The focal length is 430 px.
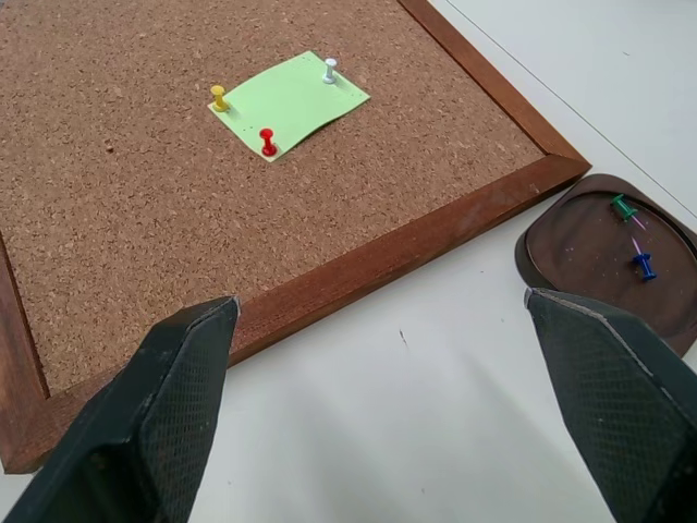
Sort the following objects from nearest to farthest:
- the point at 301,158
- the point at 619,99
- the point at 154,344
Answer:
the point at 154,344, the point at 301,158, the point at 619,99

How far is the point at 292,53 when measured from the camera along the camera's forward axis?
0.256 m

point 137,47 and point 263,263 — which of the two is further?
point 137,47

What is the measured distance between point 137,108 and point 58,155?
0.150 feet

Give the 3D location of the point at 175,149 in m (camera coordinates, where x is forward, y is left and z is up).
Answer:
(0.214, 0.084, 0.057)

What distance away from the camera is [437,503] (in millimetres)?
167

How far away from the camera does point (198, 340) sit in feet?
0.261

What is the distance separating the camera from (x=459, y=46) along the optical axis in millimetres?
272

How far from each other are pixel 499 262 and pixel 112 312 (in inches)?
7.13

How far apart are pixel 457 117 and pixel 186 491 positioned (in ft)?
0.759

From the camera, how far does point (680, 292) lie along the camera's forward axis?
209 mm

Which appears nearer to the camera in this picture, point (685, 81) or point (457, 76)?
point (457, 76)

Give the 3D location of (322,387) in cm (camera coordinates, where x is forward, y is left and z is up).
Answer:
(18.3, 0.9, -5.3)

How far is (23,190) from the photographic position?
7.70 inches

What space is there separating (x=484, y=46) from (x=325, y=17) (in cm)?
11.2

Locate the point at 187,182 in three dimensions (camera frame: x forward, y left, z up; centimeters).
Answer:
(20.6, 7.5, 3.9)

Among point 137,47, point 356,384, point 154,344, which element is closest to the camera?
point 154,344

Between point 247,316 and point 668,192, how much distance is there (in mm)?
254

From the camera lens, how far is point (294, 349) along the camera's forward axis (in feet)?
0.620

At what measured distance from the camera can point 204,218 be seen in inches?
7.80

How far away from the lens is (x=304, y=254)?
19.5cm

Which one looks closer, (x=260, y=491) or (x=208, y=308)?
(x=208, y=308)

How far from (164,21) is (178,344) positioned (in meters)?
0.258
